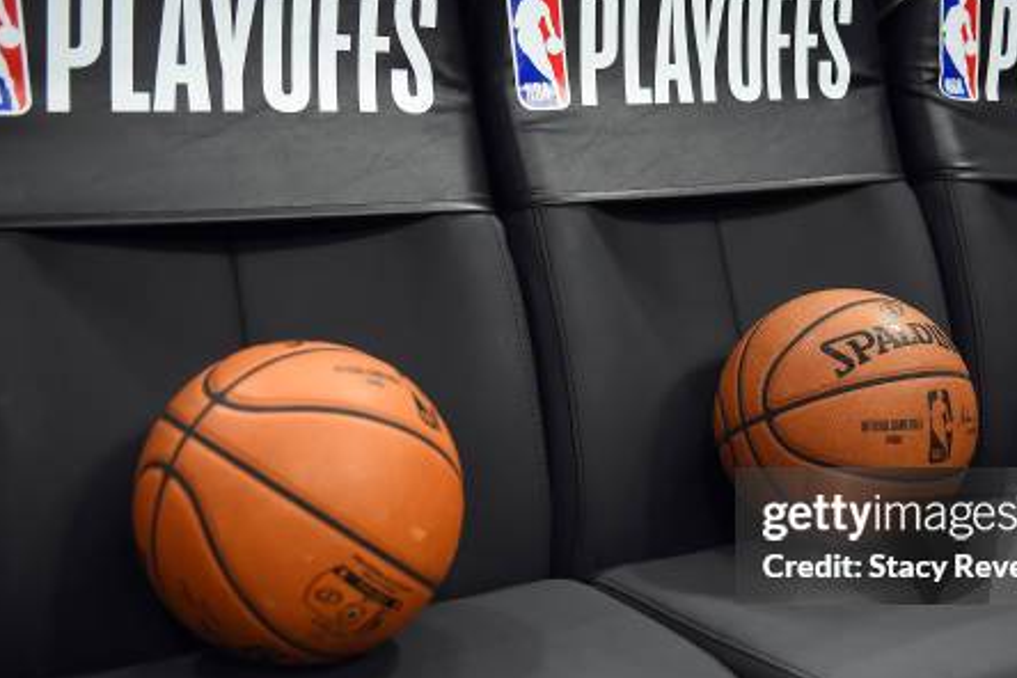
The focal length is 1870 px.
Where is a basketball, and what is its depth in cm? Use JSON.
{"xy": [298, 502], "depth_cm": 133.1}
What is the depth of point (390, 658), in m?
1.45
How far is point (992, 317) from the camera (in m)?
1.99
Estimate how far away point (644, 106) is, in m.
1.81
